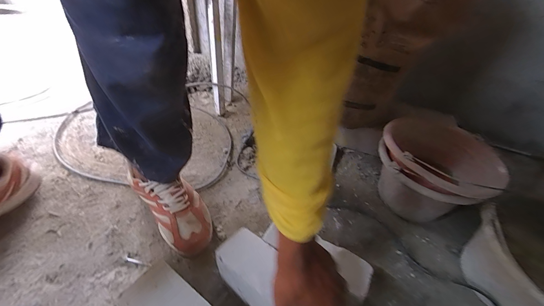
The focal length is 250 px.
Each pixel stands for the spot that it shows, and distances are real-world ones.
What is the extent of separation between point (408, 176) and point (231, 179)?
43.5 cm

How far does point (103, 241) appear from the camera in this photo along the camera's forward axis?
0.55m

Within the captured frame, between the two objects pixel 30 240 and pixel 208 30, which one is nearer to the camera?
pixel 30 240

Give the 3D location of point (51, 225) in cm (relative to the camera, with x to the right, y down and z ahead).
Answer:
(-49.2, 16.2, 56.3)

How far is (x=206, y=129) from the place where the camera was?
2.754 ft

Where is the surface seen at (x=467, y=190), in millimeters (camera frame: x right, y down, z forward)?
(362, 69, 468)

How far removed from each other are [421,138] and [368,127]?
14.3 cm

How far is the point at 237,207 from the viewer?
2.072 ft

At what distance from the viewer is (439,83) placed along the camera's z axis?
1221 mm

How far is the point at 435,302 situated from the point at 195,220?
0.52 meters

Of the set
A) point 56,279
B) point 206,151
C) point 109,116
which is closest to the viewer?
point 109,116

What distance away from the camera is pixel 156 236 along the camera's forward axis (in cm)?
56.4

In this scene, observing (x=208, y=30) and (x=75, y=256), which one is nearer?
(x=75, y=256)

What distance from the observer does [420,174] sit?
52.7cm

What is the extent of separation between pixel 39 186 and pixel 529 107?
1619mm

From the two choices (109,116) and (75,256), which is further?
(75,256)

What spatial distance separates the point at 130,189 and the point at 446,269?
30.25 inches

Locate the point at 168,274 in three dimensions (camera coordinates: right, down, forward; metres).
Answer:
(-0.171, 0.201, 0.419)

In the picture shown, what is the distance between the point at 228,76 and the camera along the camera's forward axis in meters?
0.89

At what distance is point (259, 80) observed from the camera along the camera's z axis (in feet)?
0.68

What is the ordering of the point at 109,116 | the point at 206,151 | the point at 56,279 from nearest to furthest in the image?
the point at 109,116 < the point at 56,279 < the point at 206,151

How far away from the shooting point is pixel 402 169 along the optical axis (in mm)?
561

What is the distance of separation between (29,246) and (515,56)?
1.53 m
